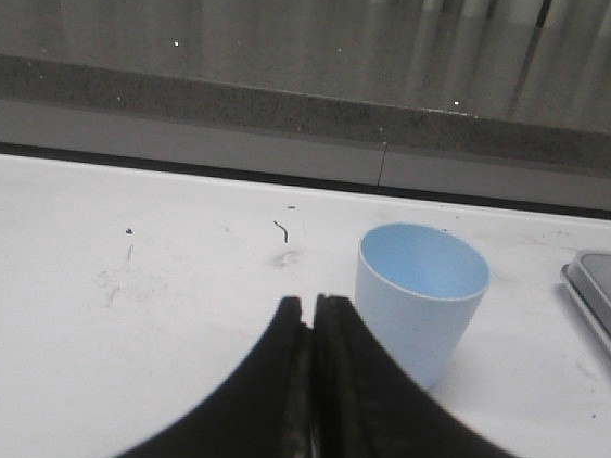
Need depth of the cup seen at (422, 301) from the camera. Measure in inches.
10.9 inches.

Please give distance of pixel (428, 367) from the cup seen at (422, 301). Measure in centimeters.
5.6 centimeters.

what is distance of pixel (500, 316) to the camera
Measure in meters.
0.402 meters.

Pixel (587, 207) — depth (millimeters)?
564 millimeters.

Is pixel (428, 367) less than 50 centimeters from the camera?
Yes.

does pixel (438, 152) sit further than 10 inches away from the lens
Yes.

